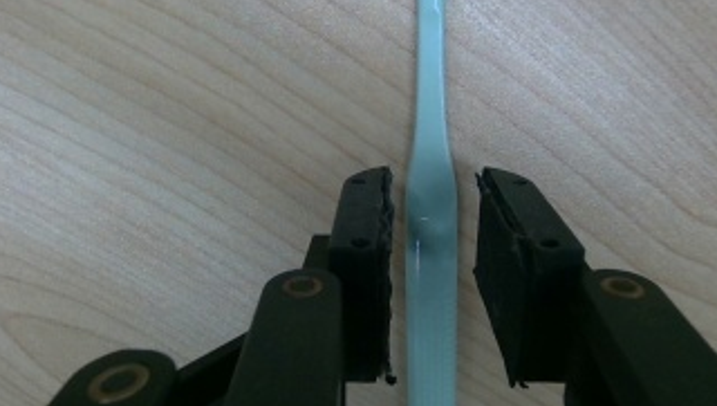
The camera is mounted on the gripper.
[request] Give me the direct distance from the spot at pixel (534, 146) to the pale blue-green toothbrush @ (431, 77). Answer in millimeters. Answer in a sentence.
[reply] The spot at pixel (534, 146) and the pale blue-green toothbrush @ (431, 77) are 30mm apart.
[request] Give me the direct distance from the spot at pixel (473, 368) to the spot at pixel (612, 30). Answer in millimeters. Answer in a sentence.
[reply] The spot at pixel (473, 368) and the spot at pixel (612, 30) are 93mm apart.
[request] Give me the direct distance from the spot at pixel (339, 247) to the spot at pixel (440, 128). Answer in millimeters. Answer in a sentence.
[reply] The spot at pixel (339, 247) and the spot at pixel (440, 128) are 51mm apart.
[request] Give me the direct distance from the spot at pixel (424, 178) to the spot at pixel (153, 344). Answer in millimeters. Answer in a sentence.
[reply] The spot at pixel (424, 178) and the spot at pixel (153, 344) are 87mm apart.
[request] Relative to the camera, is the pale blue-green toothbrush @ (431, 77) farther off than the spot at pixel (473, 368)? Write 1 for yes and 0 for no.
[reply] 0
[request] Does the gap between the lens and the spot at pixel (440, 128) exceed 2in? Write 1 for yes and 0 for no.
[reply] 1
